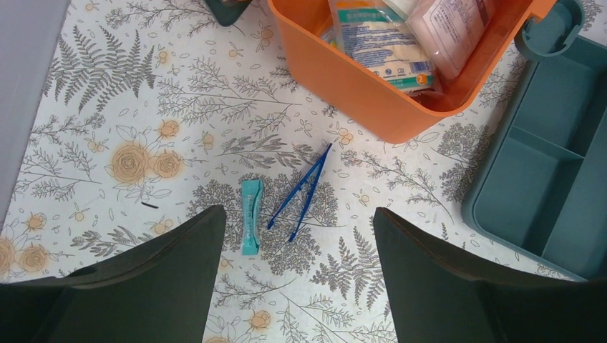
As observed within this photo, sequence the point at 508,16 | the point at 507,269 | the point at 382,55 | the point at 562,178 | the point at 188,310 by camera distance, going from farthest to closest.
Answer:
the point at 562,178 > the point at 382,55 > the point at 508,16 > the point at 188,310 > the point at 507,269

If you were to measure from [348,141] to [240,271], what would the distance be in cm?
17.4

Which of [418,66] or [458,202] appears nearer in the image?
[418,66]

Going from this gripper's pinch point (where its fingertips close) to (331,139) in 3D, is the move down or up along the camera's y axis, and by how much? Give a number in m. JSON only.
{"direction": "up", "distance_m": 0.055}

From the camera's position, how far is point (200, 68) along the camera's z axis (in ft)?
1.096

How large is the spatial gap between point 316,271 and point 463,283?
0.832ft

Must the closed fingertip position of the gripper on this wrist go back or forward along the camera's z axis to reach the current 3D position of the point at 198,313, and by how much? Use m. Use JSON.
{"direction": "back", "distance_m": 0.037}

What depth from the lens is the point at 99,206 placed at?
0.324m

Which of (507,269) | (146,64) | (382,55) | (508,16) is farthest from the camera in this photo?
(146,64)

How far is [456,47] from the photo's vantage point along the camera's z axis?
26.7 cm

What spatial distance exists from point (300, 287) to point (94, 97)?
30.4 centimetres

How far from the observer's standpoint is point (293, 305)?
0.306 meters

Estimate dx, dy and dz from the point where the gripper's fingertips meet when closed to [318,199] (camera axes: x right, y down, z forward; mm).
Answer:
(16, 7, 166)

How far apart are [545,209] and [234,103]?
333 mm

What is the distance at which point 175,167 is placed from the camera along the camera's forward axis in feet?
1.065

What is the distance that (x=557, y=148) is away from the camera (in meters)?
0.290

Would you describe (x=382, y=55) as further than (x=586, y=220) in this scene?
No

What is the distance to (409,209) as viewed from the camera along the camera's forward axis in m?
0.311

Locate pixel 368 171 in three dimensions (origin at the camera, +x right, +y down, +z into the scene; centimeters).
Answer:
(6.5, -0.4, 31.6)

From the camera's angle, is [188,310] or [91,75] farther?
[91,75]

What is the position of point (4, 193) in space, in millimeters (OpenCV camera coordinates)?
(-327, 20, 332)

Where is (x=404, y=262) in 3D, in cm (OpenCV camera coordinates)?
(3.4, 3.0, 10.6)

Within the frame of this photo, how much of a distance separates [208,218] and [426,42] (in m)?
0.240

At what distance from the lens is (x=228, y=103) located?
1.079ft

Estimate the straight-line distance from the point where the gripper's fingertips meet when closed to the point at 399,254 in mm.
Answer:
54

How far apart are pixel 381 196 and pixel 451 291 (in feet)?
0.802

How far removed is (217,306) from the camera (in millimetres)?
309
